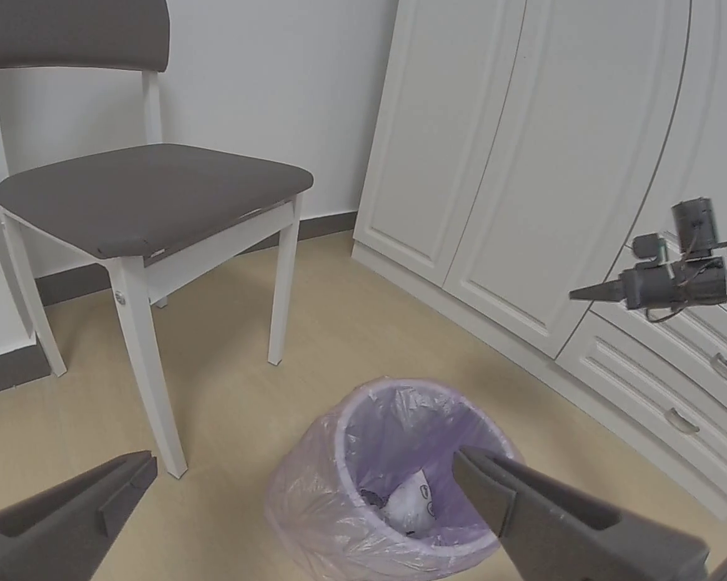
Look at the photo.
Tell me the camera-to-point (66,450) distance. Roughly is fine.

37 centimeters

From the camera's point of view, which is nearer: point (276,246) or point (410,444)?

point (410,444)

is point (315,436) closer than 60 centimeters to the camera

yes

